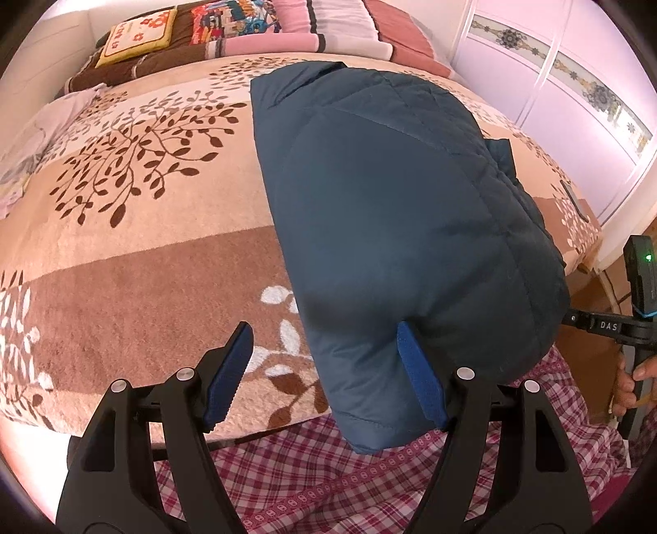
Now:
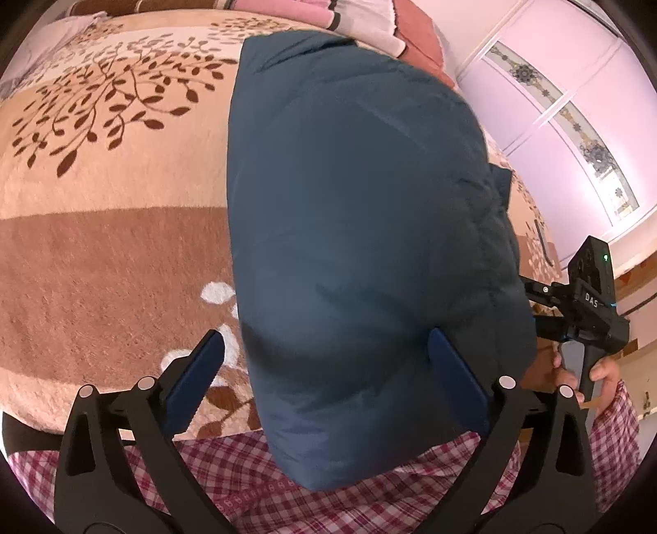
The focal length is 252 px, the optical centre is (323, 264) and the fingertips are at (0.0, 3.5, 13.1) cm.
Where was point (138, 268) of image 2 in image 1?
[201, 285]
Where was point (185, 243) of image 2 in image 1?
[239, 259]
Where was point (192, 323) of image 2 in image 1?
[255, 322]
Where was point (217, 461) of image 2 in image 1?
[290, 460]
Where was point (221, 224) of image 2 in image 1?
[268, 238]
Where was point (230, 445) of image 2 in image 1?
[301, 443]
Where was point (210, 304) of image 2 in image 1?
[269, 304]
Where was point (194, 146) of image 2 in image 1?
[229, 182]
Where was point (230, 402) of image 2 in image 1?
[296, 387]
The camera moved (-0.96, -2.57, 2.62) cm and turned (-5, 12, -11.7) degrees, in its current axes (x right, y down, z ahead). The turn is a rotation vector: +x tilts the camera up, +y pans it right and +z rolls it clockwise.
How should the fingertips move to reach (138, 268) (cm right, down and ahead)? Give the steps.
Match in image 1: (201, 285)
Lens distortion: large, but it mostly cancels out here
Corrected for the turn = (201, 285) rotated by (5, -12, 11.7) degrees = (128, 230)
Disparity in y = 230 - 268 = -38 px
Pixels from centre = 230 - 264 = -34 px
Depth = (focal length * move down - pixels from centre * move ahead) / disparity = (252 * (-2.57) - (-34) * 2.62) / (-38) = (-647.64 - (-89.08)) / (-38) = -558.56 / (-38) = 14.7 cm
Right of the camera: about -13.5 cm
Down from the camera: about 0.3 cm
Offset = (right, down, depth) - fingertips = (-13.5, 0.3, 14.7) - (0.0, 3.5, 13.1) = (-13.5, -3.2, 1.6) cm
Would the fingertips close on that exact spot? no
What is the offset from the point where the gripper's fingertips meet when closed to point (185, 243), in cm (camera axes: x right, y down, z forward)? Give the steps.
Match in image 1: (239, 259)
Lens distortion: large, but it mostly cancels out here
Corrected for the turn = (239, 259) rotated by (5, -12, 11.7) degrees = (180, 211)
Disparity in y = 211 - 243 = -32 px
Pixels from centre = 211 - 264 = -53 px
Depth = (focal length * move down - pixels from centre * move ahead) / disparity = (252 * (-2.57) - (-53) * 2.62) / (-32) = (-647.64 - (-138.86)) / (-32) = -508.78 / (-32) = 15.9 cm
Right of the camera: about -9.8 cm
Down from the camera: about -1.5 cm
Offset = (right, down, depth) - fingertips = (-9.8, -1.5, 15.9) - (0.0, 3.5, 13.1) = (-9.8, -5.0, 2.8) cm
Would the fingertips close on that exact spot? no
